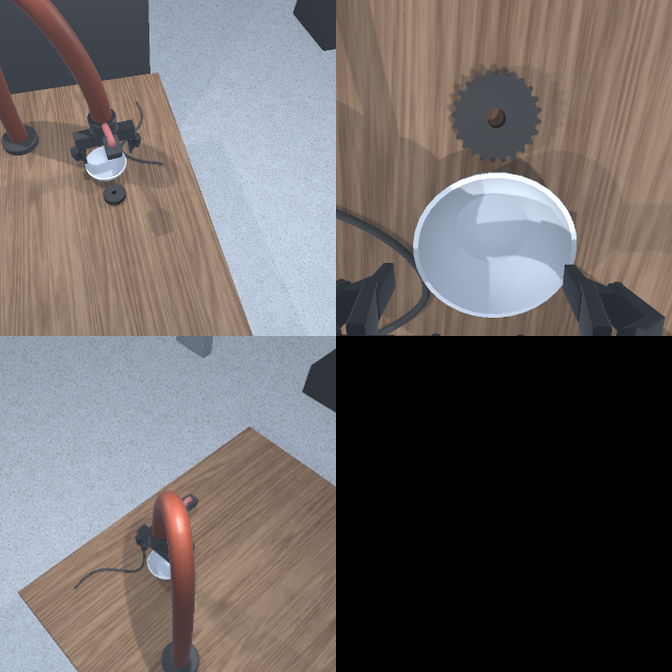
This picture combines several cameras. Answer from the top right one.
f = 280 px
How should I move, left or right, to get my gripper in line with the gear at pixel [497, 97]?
Right, judging by the image.
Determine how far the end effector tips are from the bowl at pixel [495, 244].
Close to 0.037 meters.
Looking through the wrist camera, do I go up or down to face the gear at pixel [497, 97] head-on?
Up from the camera's view.
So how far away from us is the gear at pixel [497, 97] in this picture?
It's about 0.161 meters away.
